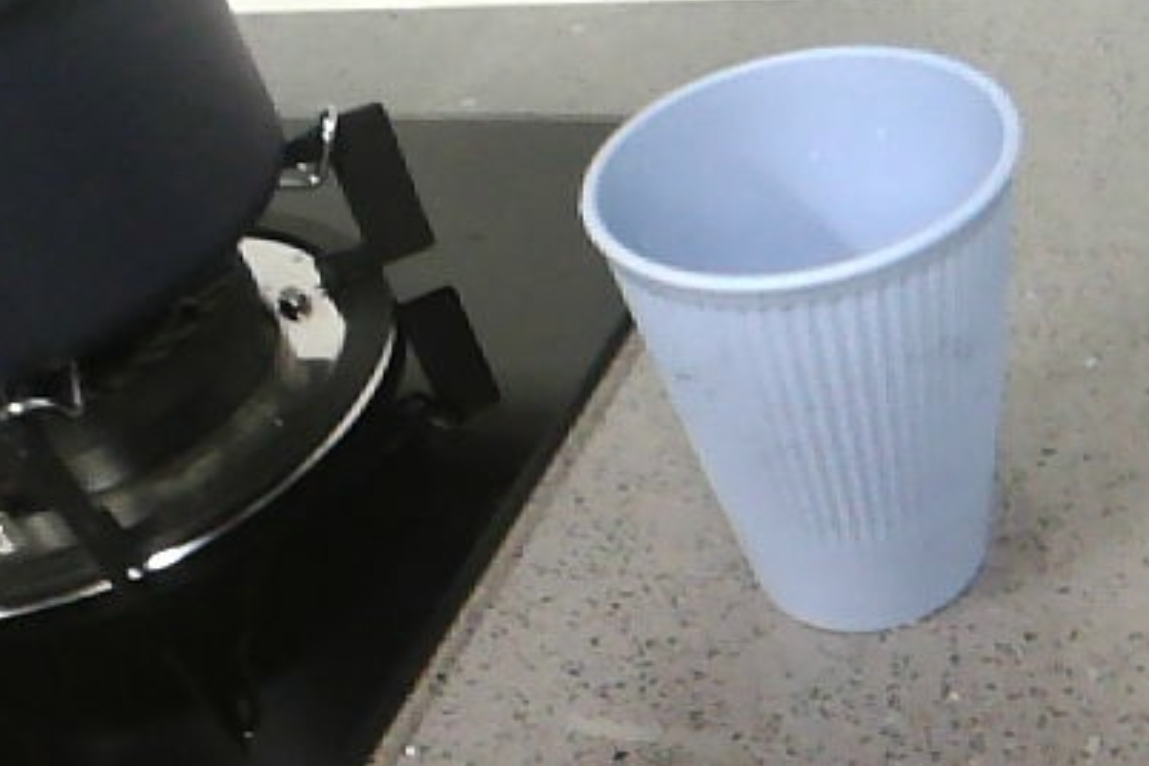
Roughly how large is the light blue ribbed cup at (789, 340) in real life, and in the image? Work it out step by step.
Physical size ≈ 11.7 cm
Edge pixels: (773, 600), (808, 52)
Size in the image = sqrt((808 - 773)^2 + (600 - 52)^2) = 549 px
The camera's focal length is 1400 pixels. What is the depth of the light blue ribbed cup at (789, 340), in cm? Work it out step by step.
Depth = focal length * physical size / size in the image = 1400 * 11.7 / 549 = 29.8 cm
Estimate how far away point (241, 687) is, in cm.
33.2
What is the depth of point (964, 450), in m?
0.279
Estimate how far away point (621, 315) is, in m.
0.413
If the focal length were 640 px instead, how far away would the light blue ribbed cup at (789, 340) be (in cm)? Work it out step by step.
Depth = focal length * physical size / size in the image = 640 * 11.7 / 549 = 13.6 cm
